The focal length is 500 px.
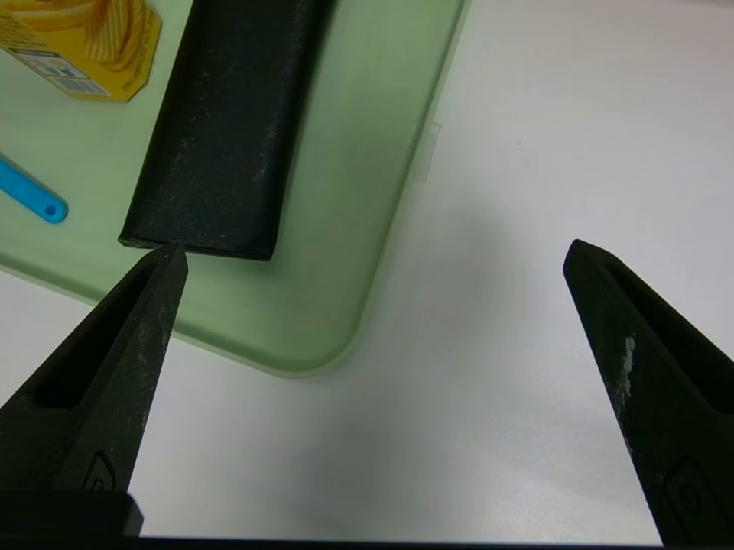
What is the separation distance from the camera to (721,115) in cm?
23.0

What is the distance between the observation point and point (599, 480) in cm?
21.2

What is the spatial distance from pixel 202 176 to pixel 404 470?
16.1 centimetres

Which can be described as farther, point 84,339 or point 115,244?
point 115,244

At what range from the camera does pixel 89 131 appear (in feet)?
0.905

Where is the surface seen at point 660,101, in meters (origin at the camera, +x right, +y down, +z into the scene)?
(0.133, -0.079, 0.235)

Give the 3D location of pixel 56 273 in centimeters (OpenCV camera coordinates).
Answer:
(-17.4, -0.1, 26.4)

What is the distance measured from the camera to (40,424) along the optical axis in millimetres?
65

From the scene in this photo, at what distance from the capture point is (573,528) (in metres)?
0.211

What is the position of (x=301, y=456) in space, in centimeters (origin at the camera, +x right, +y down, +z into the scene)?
(-3.1, 8.6, 23.1)

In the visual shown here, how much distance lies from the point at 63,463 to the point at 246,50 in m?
0.211

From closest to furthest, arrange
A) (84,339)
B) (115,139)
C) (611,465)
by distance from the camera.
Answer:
(84,339), (611,465), (115,139)

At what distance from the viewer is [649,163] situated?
0.758 feet

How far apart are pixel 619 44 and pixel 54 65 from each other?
278 millimetres

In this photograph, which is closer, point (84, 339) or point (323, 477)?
point (84, 339)

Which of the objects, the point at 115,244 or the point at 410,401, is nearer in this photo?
the point at 410,401

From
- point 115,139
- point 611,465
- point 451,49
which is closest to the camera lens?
point 611,465

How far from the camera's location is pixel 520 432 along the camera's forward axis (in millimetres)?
220

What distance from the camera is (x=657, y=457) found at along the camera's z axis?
3.34 inches

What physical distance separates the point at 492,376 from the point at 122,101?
0.811 feet

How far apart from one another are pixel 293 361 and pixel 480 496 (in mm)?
103

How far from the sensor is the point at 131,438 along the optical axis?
0.084 metres

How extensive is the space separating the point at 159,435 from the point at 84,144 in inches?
6.72
